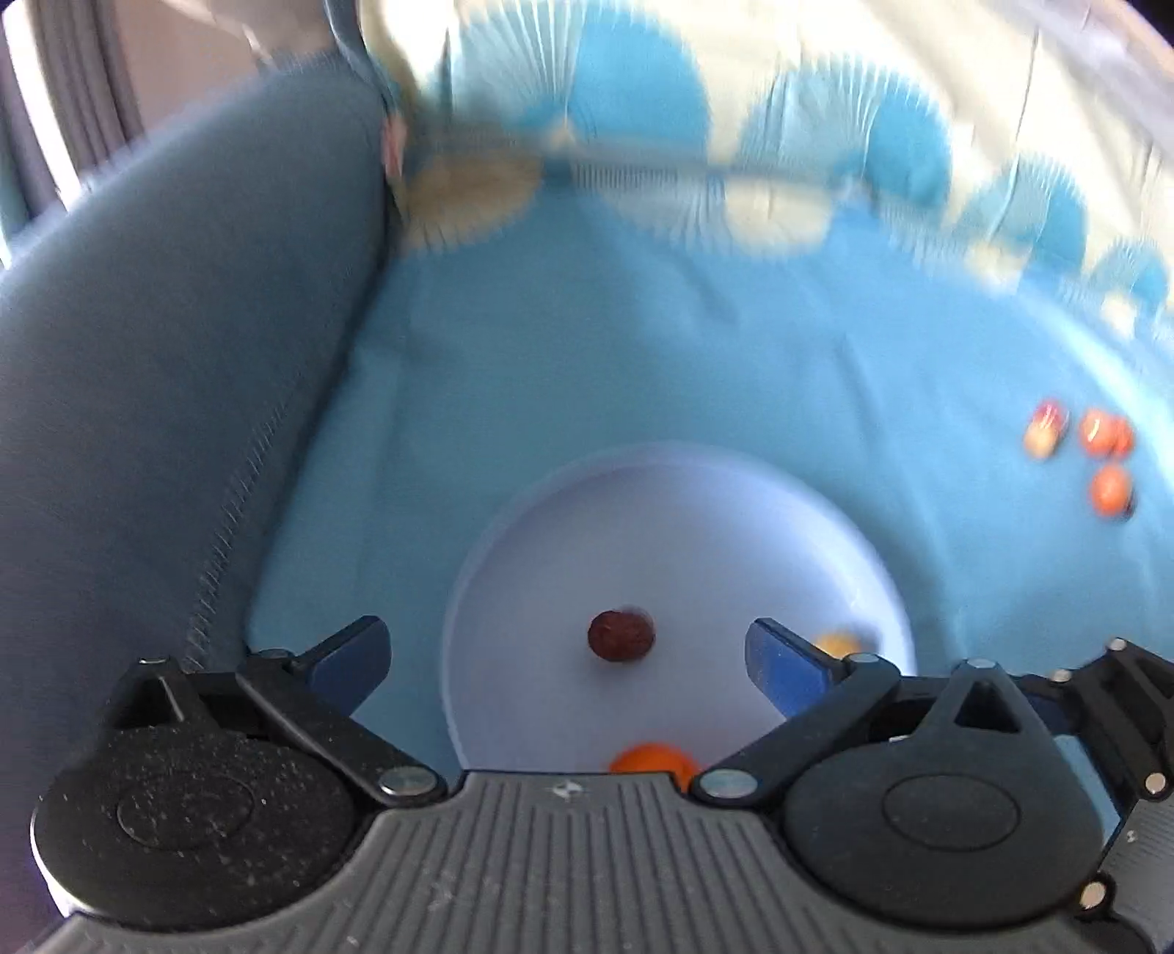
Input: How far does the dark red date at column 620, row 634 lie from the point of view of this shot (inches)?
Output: Its depth is about 8.2 in.
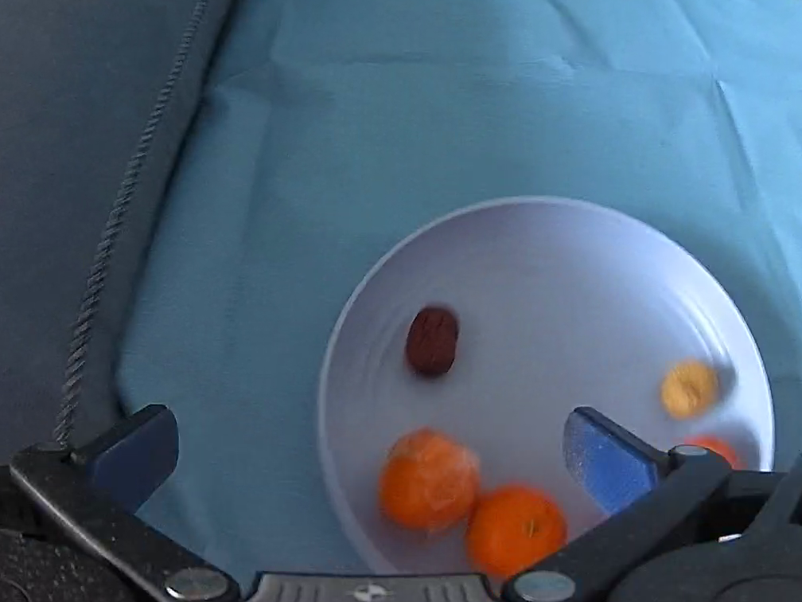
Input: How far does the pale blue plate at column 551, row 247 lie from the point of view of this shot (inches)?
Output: Its depth is about 10.6 in.
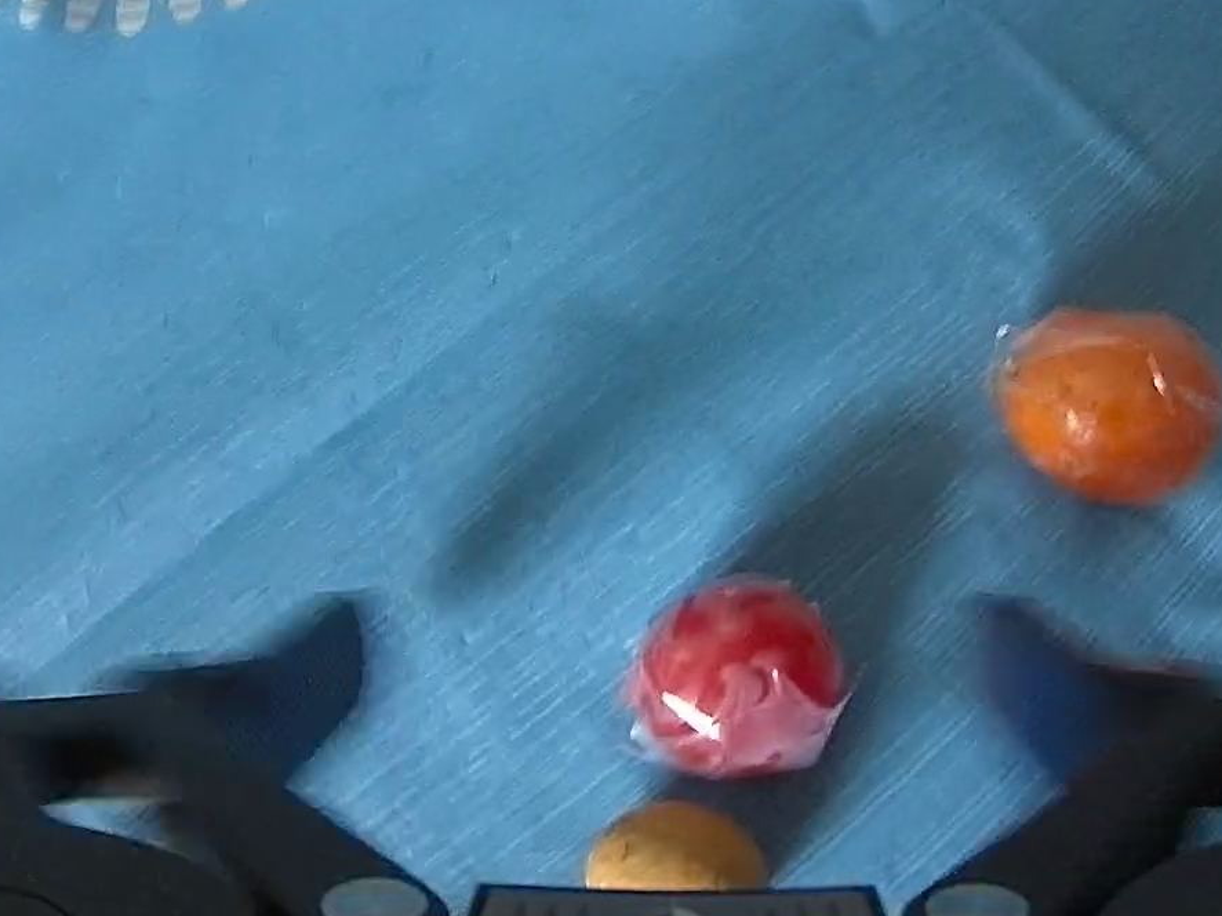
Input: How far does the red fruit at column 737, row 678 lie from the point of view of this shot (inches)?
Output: Its depth is about 5.4 in.
